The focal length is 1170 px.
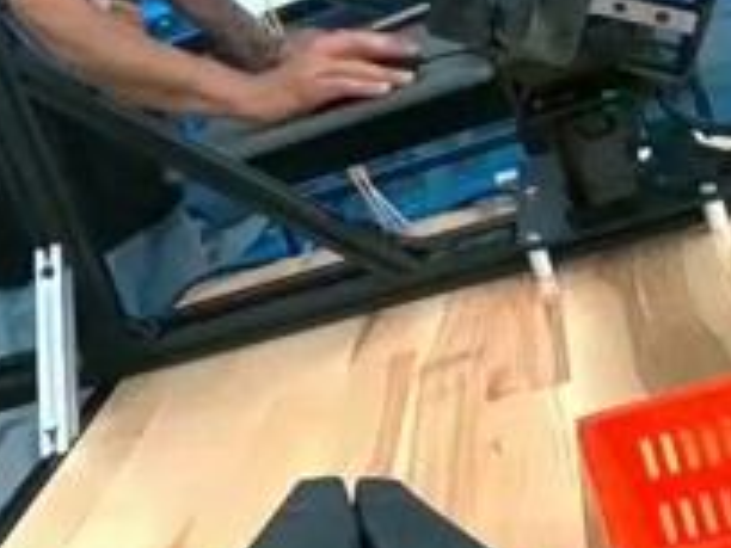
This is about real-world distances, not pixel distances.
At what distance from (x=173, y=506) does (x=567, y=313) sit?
248mm

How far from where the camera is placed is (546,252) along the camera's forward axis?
29.61 inches

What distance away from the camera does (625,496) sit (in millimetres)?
405

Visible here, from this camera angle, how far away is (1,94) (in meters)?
0.76

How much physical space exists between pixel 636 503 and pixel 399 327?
33.8 cm

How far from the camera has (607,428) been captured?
1.366 ft

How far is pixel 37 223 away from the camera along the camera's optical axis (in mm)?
785

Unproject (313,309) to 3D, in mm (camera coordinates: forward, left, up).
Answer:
(793, 37, -25)

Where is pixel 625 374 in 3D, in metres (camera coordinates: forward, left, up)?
(0.578, -0.125, -0.049)

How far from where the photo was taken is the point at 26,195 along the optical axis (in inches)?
30.71

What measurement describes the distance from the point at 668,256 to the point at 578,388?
162mm

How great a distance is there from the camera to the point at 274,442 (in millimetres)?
636

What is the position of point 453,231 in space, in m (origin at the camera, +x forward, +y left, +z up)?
(0.826, -0.059, 0.029)

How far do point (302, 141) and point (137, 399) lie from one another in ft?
1.56

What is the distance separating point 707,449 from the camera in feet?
1.36

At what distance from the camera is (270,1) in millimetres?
3351

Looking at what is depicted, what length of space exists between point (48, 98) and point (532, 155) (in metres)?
0.34

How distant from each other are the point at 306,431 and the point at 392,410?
0.05 m

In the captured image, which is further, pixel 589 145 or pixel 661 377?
pixel 589 145

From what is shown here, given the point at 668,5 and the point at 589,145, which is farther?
the point at 589,145
